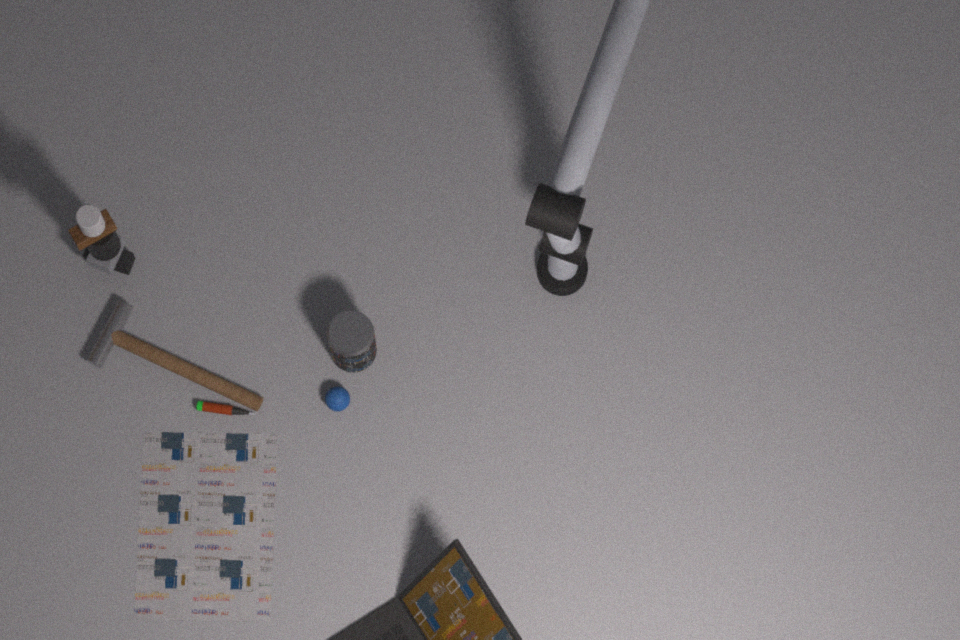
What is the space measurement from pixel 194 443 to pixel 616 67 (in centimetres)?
94.1

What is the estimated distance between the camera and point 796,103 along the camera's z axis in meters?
3.956

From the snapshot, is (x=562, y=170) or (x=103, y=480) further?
(x=103, y=480)

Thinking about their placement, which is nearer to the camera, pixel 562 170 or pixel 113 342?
pixel 562 170

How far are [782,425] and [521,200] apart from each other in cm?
55.5

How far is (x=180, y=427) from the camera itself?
380.5 cm

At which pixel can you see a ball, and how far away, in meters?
(337,398), 3.778 meters

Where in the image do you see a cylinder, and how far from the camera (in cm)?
[90, 220], 365.9 cm

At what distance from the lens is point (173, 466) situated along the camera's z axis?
12.427ft

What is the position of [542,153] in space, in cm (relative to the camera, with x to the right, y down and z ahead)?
(10.2, -27.1, 393.1)

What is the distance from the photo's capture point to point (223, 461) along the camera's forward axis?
3.790m

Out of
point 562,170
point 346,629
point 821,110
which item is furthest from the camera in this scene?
point 821,110

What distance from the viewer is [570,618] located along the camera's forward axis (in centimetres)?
372.6

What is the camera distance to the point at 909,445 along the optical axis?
12.474ft

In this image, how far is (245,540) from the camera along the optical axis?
375.7 centimetres

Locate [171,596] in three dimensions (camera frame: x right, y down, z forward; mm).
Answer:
(-477, 427, 3732)

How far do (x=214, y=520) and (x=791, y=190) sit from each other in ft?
3.504

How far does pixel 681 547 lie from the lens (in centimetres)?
375.7

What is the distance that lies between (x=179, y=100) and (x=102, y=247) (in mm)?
339
